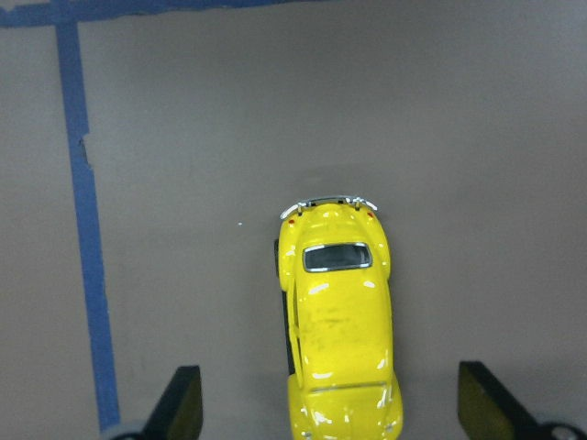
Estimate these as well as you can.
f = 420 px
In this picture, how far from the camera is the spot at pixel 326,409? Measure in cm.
16.7 cm
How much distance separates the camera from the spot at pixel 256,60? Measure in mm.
190 mm
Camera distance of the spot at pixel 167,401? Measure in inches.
6.9 in
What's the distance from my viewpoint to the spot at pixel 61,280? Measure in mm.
193 mm
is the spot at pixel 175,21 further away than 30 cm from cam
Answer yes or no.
no
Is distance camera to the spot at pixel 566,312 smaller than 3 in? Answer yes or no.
no
